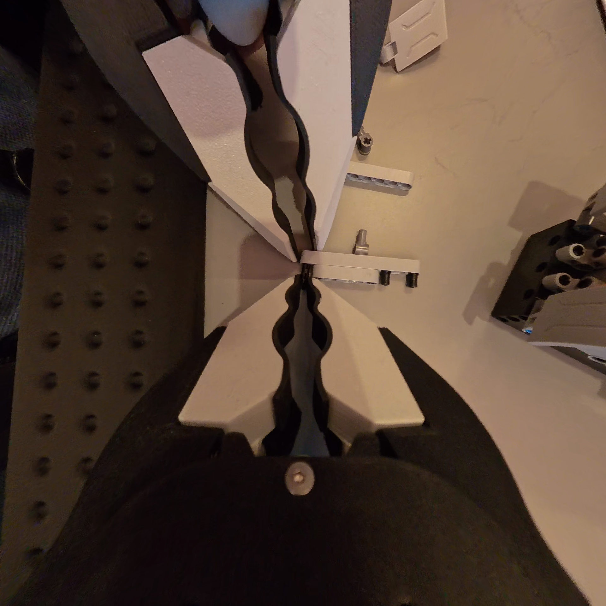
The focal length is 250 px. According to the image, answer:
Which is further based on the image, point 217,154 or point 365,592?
point 217,154

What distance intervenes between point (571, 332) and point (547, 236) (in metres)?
0.073

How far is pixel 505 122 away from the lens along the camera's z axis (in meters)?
0.162

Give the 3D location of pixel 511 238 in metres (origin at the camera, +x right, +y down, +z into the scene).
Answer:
(0.127, -0.039, 0.155)

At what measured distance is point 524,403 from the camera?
146 mm

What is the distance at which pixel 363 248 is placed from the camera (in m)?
0.153

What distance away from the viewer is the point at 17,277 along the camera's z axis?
6.22 inches

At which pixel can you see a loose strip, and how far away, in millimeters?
[377, 180], 159 millimeters

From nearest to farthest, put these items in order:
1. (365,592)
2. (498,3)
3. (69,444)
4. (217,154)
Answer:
(365,592)
(217,154)
(69,444)
(498,3)

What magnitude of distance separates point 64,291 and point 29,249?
0.033 meters

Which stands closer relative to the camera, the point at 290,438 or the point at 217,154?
the point at 217,154

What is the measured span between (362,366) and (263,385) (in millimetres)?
30

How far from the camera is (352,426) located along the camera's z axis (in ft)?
0.222

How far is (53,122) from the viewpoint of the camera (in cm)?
14.9

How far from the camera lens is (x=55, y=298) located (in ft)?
0.457

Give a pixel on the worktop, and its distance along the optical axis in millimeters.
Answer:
[475, 137], 162 millimeters

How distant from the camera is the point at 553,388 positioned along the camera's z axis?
14.6 cm

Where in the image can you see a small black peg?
[305,278]

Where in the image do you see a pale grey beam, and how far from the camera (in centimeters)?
(360,266), 15.0 centimeters

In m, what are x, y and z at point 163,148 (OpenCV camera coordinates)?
(-0.080, -0.089, 0.147)

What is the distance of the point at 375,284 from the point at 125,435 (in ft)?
0.443

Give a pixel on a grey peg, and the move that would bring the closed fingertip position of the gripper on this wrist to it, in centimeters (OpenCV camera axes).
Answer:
(361, 245), offset (3.5, -2.0, 0.1)

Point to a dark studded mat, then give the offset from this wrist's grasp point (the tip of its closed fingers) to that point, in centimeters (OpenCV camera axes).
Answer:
(95, 262), offset (-11.5, -0.8, -1.2)
